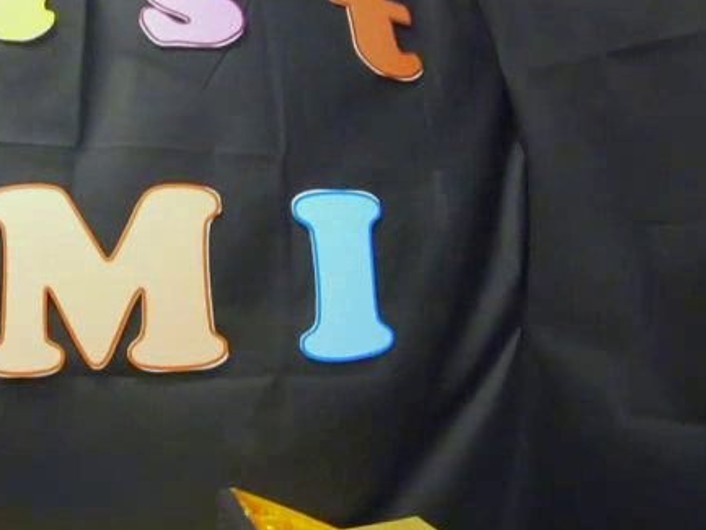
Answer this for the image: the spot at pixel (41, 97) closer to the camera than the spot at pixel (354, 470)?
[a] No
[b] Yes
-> b
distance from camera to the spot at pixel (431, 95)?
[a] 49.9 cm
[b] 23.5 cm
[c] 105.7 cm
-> c
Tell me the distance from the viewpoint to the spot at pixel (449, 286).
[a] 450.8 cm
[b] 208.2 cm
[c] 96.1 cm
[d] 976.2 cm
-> c
